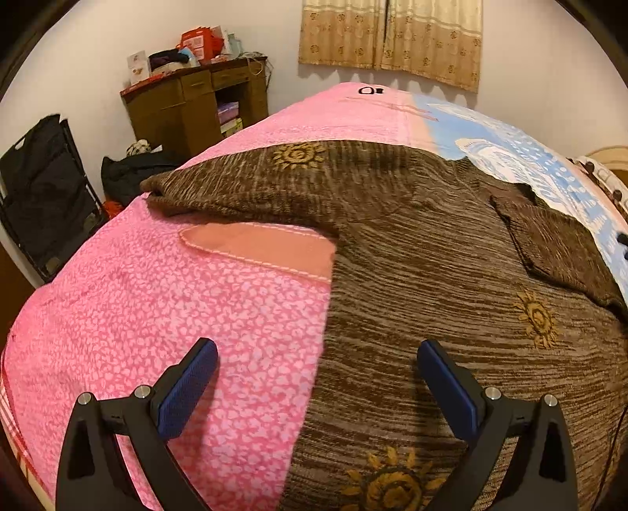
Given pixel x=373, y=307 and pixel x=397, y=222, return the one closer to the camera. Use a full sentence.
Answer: Of pixel x=373, y=307 and pixel x=397, y=222, the shallower in depth is pixel x=373, y=307.
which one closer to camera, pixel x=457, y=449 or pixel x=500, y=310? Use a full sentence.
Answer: Comparing how far pixel x=457, y=449 and pixel x=500, y=310 are from the camera, the nearer is pixel x=457, y=449.
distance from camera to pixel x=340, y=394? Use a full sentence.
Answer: From the look of it, pixel x=340, y=394 is 102 mm from the camera.
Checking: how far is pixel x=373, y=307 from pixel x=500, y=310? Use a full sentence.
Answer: The straight-line distance between pixel x=373, y=307 and pixel x=500, y=310 is 96 mm.
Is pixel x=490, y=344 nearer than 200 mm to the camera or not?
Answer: yep
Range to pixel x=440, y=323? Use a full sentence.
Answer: From where the picture was taken, pixel x=440, y=323 is about 126 mm away.
